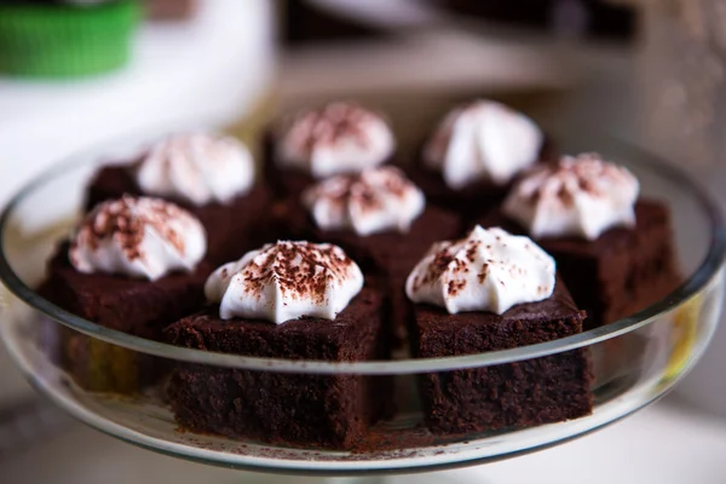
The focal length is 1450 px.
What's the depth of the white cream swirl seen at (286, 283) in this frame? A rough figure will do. It's 396 mm away.
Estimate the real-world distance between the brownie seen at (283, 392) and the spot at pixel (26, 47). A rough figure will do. Close to 253 mm.
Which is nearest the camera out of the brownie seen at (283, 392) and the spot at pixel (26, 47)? That's the brownie seen at (283, 392).
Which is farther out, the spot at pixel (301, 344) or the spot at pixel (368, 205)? I think the spot at pixel (368, 205).
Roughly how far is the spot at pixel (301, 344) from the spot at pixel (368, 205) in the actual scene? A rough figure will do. I get 86 mm.
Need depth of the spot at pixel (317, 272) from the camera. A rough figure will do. 402 mm or so.
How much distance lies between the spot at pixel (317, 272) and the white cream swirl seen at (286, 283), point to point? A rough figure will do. Looks like 11 mm.
